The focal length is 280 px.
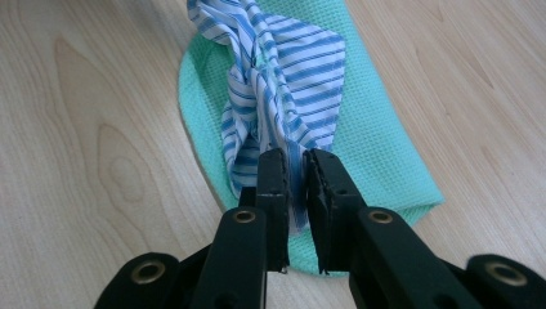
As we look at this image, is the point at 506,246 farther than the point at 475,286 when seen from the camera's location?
Yes

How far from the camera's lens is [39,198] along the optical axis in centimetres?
12.7

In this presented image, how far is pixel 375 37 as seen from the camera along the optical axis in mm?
217

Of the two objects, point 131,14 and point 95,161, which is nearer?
point 95,161

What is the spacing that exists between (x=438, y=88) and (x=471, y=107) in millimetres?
32

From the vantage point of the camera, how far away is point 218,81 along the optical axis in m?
0.165

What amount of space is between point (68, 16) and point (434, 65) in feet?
0.839

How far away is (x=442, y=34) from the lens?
23.9 cm

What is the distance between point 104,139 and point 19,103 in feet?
0.144

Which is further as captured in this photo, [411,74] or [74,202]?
[411,74]

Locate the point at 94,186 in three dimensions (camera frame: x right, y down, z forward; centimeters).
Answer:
(-8.6, 1.5, 13.5)

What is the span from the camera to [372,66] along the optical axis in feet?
0.577

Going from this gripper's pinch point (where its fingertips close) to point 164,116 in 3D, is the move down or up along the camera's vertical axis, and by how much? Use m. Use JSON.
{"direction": "up", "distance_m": 0.027}

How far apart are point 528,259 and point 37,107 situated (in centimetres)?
30.6

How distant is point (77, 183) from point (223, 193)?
0.069 m

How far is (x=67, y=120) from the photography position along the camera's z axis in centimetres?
14.1

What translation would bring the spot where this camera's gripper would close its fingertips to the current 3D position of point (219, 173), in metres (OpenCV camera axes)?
(-0.037, 0.004, 0.038)

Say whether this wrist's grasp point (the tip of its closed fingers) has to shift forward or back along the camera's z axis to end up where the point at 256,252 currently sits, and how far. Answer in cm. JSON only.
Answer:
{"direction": "back", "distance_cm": 5.5}

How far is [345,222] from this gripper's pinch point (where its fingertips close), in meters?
0.042

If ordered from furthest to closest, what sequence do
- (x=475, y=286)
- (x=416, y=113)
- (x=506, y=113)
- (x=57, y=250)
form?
1. (x=506, y=113)
2. (x=416, y=113)
3. (x=57, y=250)
4. (x=475, y=286)

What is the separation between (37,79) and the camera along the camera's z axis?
0.144 meters

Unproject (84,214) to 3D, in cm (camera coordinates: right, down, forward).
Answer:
(-8.8, 2.8, 13.0)

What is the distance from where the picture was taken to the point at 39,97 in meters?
0.141

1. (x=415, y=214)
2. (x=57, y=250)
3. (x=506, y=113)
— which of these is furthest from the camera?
(x=506, y=113)

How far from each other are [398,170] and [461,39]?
16.7cm

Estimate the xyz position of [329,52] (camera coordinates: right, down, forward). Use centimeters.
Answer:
(3.3, -6.0, 16.5)

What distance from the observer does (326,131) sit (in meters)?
0.159
